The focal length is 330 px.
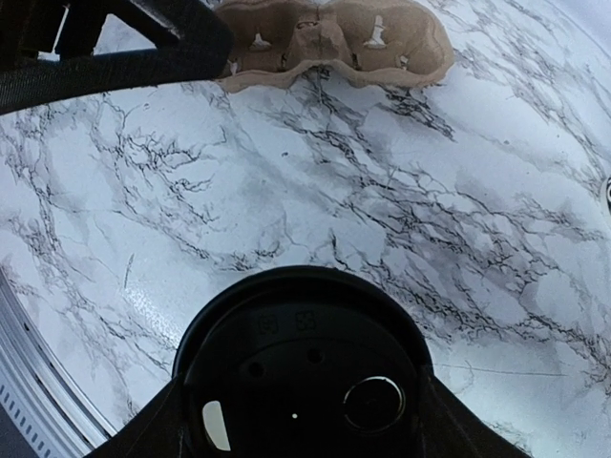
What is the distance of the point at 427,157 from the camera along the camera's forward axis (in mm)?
251

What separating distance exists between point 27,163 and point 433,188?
410mm

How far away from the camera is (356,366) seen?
0.085 metres

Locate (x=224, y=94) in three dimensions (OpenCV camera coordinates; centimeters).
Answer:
(-6.4, -11.6, 27.1)

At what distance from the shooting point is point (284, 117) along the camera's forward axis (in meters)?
0.264

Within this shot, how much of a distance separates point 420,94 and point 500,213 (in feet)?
0.406

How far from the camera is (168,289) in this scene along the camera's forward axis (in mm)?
241

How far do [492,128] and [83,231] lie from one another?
0.381 m

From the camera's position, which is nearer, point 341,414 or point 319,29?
point 341,414

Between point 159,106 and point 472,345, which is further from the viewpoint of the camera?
point 159,106

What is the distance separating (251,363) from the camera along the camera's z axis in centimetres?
8.7

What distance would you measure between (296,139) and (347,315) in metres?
0.195

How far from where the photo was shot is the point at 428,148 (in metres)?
0.253

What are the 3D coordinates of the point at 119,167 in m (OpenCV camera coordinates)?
(-0.160, -0.053, 0.264)

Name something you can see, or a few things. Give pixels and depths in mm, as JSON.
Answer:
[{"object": "black lid", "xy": [301, 382], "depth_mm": 85}]

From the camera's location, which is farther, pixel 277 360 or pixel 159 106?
pixel 159 106

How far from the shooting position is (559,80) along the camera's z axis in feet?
0.862

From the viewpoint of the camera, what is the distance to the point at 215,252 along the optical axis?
0.245 m
